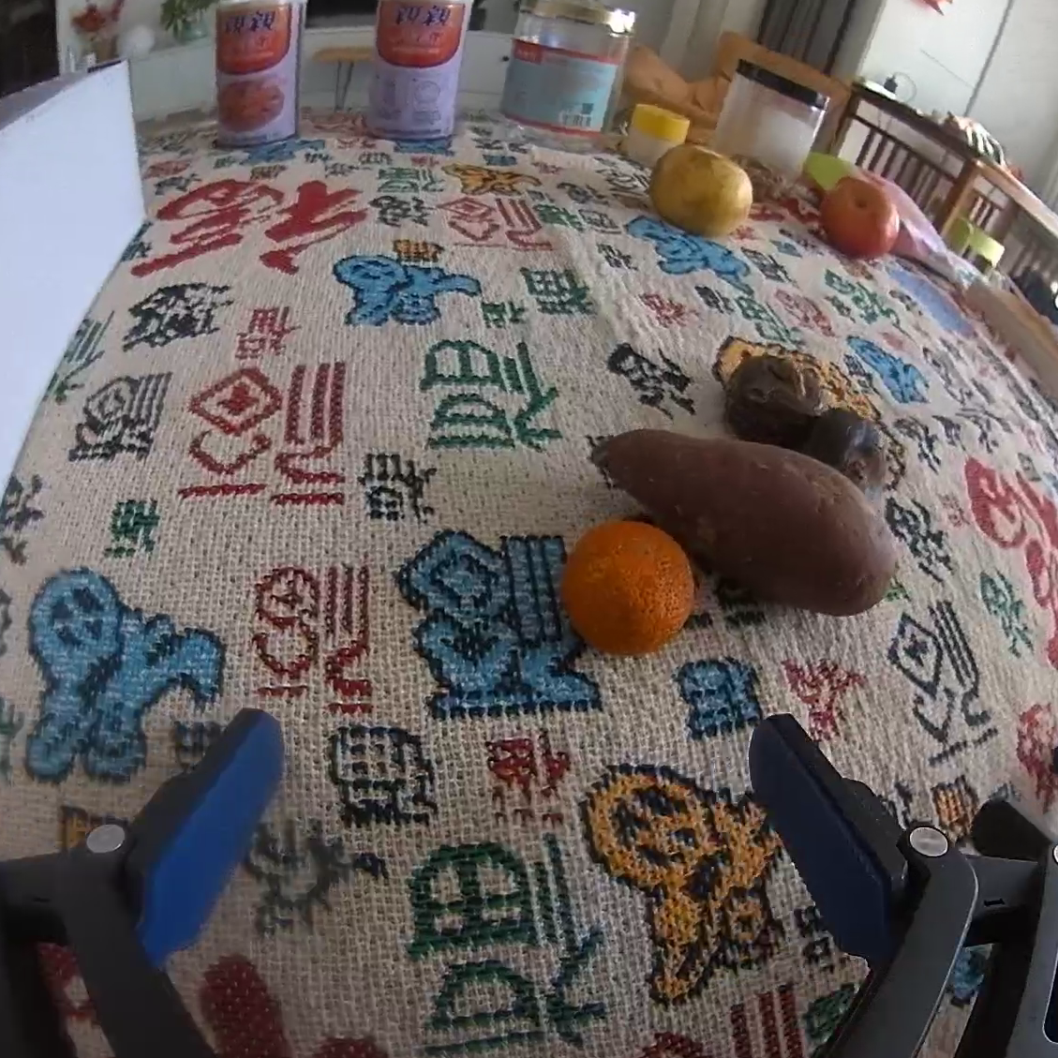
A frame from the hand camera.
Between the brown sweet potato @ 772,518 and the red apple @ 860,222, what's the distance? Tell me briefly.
roughly 36.6 cm

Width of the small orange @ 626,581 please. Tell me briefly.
Approximately 3.1 cm.

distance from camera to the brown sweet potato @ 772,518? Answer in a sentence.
The camera is 13.5 cm from the brown sweet potato @ 772,518.

